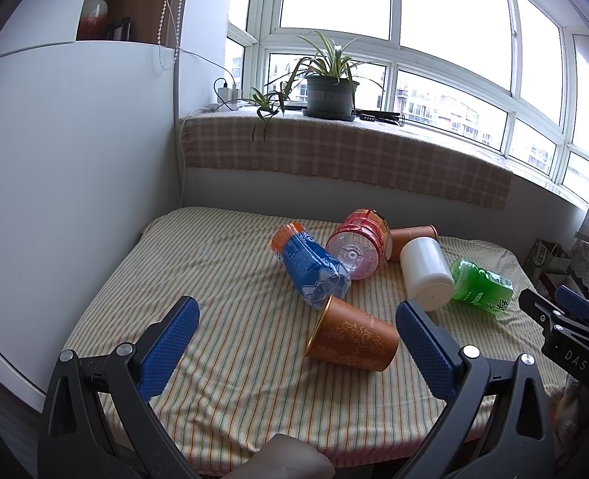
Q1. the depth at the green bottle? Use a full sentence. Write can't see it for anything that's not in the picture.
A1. The depth of the green bottle is 27.3cm.

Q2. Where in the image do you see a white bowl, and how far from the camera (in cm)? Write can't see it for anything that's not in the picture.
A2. can't see it

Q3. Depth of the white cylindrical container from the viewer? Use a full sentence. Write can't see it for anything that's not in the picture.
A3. Seen from the camera, the white cylindrical container lies at a depth of 27.7cm.

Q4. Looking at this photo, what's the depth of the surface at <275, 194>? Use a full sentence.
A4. Seen from the camera, the surface at <275, 194> lies at a depth of 58.2cm.

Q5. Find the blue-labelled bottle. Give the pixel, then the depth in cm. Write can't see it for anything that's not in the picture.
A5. <310, 270>, 28.3cm

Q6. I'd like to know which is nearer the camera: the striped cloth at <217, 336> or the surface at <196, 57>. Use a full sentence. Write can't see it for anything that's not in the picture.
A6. Between the surface at <196, 57> and the striped cloth at <217, 336>, the nearer to the camera turns out to be the striped cloth at <217, 336>.

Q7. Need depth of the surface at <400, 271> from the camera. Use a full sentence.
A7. The distance between the camera and the surface at <400, 271> comes out to 37.5cm.

